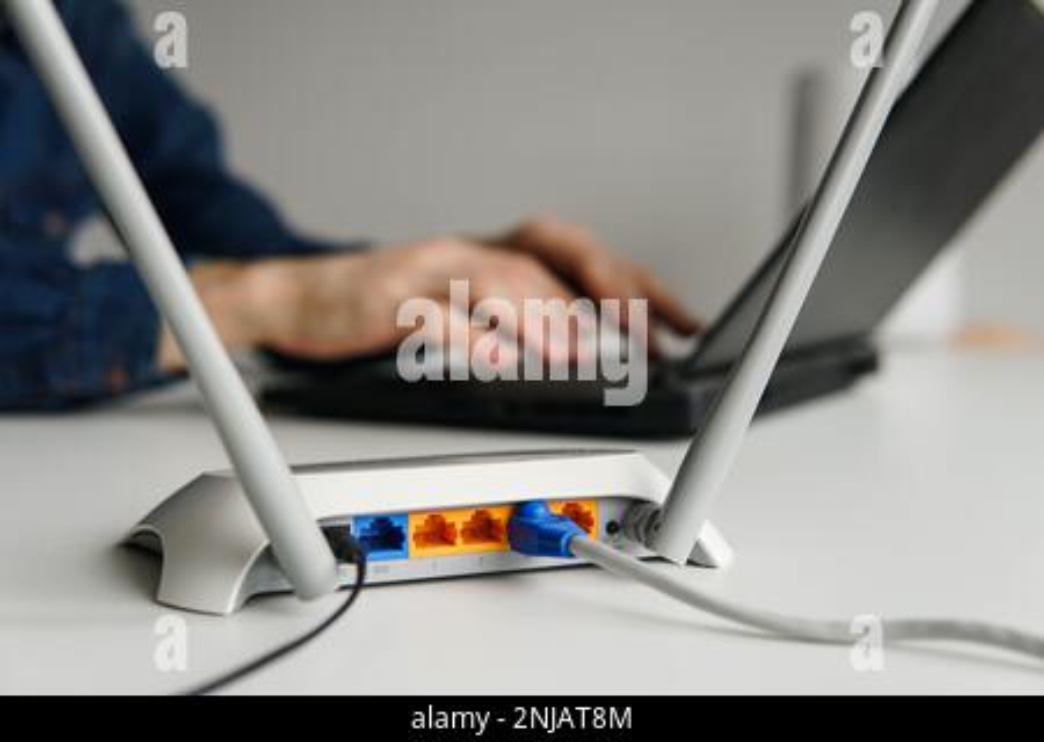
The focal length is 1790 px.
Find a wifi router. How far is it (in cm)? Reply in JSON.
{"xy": [402, 520], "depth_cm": 53.3}
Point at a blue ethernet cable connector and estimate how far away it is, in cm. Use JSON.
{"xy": [541, 532], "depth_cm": 53.8}
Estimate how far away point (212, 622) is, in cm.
50.1
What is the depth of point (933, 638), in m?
0.48
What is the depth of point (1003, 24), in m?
0.70
